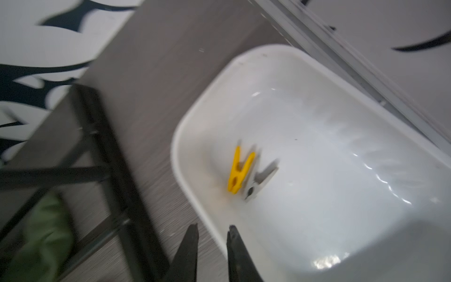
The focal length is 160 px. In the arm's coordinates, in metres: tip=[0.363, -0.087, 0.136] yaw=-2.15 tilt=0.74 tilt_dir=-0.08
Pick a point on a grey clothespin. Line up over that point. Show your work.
Grey clothespin: pixel (263, 185)
Where the gripper would land: (253, 201)
Offset right in the image ~ 0.013 m
Offset up in the image ~ 0.019 m
Image right, in the arm's axes = (cos(yaw), sin(yaw)) = (cos(-2.15), sin(-2.15)) = (-0.547, -0.837)
Image up, in the arm's axes = (-sin(yaw), cos(yaw)) = (0.837, -0.547)
Move = offset right * image right + offset up * image up = 0.013 * (-0.547, -0.837) + 0.019 * (0.837, -0.547) = (0.009, -0.021) m
Target = tip + move = (0.363, -0.087) + (0.009, -0.021) = (0.372, -0.108) m
Length of the move = sqrt(0.009**2 + (-0.021)**2) = 0.023 m
Lined up before the move (within 0.02 m)? 0.023 >= 0.02, so no
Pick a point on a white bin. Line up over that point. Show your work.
White bin: pixel (317, 151)
Where the gripper would land: (253, 201)
Offset right in the image ~ 0.073 m
Offset up in the image ~ 0.056 m
Image right, in the arm's axes = (cos(yaw), sin(yaw)) = (cos(-2.15), sin(-2.15)) = (-0.547, -0.837)
Image up, in the arm's axes = (-sin(yaw), cos(yaw)) = (0.837, -0.547)
Move = offset right * image right + offset up * image up = 0.073 * (-0.547, -0.837) + 0.056 * (0.837, -0.547) = (0.007, -0.092) m
Target = tip + move = (0.363, -0.087) + (0.007, -0.092) = (0.370, -0.179) m
Length of the move = sqrt(0.007**2 + (-0.092)**2) = 0.092 m
Lined up before the move (within 0.02 m)? 0.092 >= 0.02, so no
